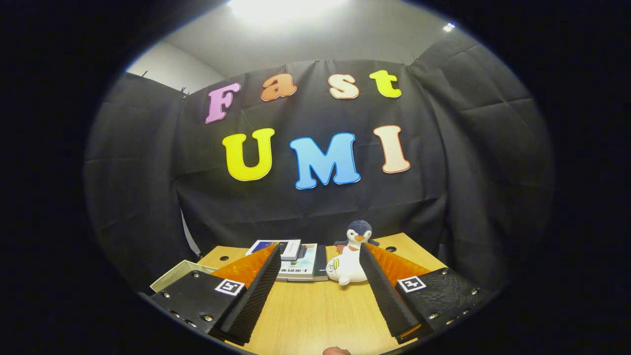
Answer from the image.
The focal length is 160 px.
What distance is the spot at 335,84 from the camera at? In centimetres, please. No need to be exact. 81 cm
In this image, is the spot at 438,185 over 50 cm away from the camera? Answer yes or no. yes
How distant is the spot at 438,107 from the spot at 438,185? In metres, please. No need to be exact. 0.56 m
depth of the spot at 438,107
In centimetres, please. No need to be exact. 68 cm
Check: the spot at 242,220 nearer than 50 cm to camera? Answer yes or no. no
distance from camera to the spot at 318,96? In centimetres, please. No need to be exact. 81 cm
